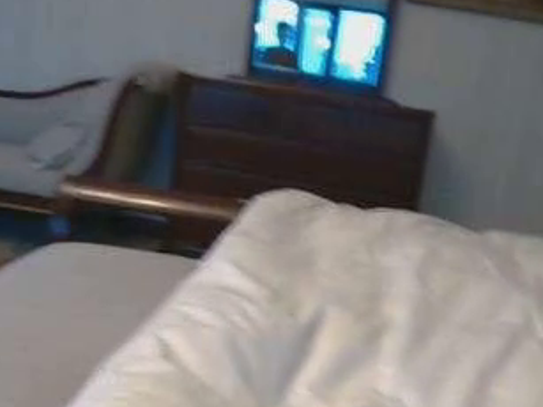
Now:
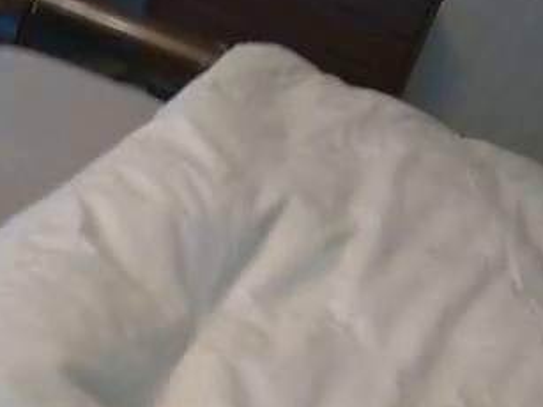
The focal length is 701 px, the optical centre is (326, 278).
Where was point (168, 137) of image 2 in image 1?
[216, 279]
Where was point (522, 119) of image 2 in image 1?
[537, 206]
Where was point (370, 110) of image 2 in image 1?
[386, 225]
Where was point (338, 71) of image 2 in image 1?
[351, 199]
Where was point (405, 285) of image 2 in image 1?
[442, 358]
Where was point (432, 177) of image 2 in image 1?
[452, 269]
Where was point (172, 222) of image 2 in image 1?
[232, 340]
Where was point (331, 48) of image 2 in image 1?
[343, 183]
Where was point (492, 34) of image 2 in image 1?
[488, 137]
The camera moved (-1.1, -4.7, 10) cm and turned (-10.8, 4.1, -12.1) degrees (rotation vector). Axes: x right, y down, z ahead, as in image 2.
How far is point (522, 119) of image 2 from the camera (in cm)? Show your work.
Same point in image 1: (537, 206)
Lens distortion: small
Without the rotation = (537, 206) rotated by (10.8, -4.1, 12.1) degrees = (514, 114)
Parallax in x = 514 − 522 = -8 px, too small to triangulate
Estimated depth ≈ 355.5 cm
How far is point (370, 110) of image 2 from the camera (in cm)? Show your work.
Same point in image 1: (386, 225)
Lens distortion: small
Without the rotation = (386, 225) rotated by (10.8, -4.1, 12.1) degrees = (361, 99)
Parallax in y = 99 − 110 = -11 px
Pixels from centre = 99 − 278 = -179 px
Depth = (focal length × move down − pixels from centre × move ahead) / parallax = (701 × (-4.7) − (-179) × 10) / (-11) = (-3294.7 − (-1790)) / (-11) = -1504.7 / (-11) = 136.8 cm
